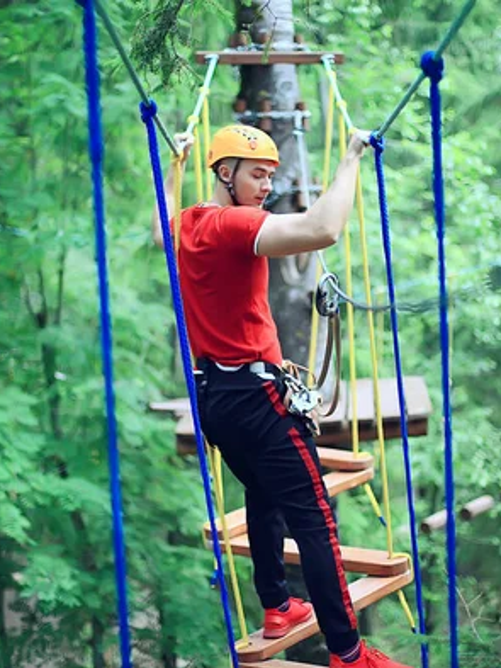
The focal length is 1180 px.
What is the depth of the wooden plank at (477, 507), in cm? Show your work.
Opposite edges: (460, 516), (494, 498)
True size ≈ 21.2 cm
Size in the image = √((494 - 460)² + (516 - 498)²) = 38 px
Distance = focal length × true size / size in the image = 1180 × 21.2 / 38 = 658.3 cm
